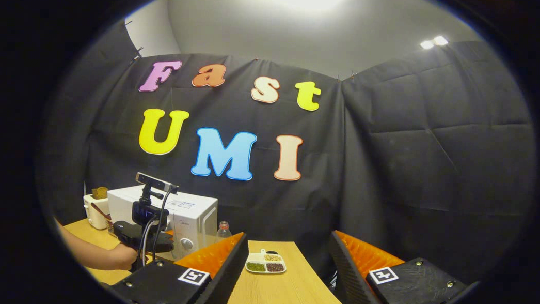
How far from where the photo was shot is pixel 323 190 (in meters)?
0.915

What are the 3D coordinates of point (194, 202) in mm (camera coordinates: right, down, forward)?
(-300, 213, 575)

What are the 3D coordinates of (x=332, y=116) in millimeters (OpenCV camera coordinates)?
(403, -274, 1014)

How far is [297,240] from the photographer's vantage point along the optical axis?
0.863 m

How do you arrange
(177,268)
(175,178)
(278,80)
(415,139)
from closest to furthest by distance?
(177,268)
(415,139)
(175,178)
(278,80)

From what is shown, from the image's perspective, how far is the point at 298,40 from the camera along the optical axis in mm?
1271

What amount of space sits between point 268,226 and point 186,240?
571 millimetres

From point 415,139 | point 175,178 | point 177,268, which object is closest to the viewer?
point 177,268

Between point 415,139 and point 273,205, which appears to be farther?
point 273,205

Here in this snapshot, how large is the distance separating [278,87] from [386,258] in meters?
1.146

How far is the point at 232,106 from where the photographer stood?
3.203 ft

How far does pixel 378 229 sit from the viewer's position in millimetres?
548

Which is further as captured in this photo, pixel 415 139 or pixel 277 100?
pixel 277 100

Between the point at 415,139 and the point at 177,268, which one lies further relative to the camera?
the point at 415,139

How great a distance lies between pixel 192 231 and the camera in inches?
15.73

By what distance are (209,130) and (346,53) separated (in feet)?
5.210

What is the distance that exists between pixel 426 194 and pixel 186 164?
3.811 ft

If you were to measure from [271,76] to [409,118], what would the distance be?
91.1 centimetres

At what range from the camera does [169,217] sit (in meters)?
0.400

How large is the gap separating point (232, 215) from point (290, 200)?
1.147ft

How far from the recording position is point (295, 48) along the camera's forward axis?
1.237m

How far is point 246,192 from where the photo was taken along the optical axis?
89.4 centimetres

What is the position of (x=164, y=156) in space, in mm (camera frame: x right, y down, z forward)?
(-633, 18, 858)
